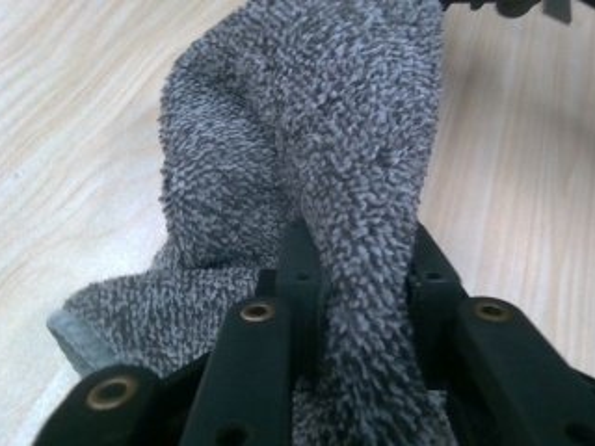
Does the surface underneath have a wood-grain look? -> Yes, it does.
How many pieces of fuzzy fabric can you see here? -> Just one
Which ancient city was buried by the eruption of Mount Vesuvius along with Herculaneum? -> Pompeii
Looking at this photo, what's the depth of the cloth at pixel [309, 121]? Use centimetres. -> 8.6
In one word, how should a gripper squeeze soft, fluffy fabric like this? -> Gently
Compute the depth of the spot at pixel [157, 43] in camera coordinates. Use centimetres. -> 18.0
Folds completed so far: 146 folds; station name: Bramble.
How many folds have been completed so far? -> So far, 146 folds have been completed.
